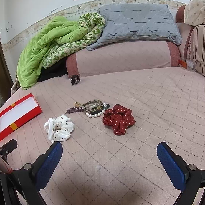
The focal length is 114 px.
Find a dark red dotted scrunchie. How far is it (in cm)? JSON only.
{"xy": [119, 119], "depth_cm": 27.1}
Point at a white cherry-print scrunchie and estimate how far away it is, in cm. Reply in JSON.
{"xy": [59, 127], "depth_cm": 28.1}
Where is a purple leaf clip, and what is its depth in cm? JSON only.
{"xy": [74, 110], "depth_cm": 37.6}
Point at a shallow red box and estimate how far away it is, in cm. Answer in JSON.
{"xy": [24, 117], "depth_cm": 34.2}
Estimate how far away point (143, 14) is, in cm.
56.8
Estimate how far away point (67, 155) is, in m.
0.229
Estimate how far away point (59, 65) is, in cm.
72.7
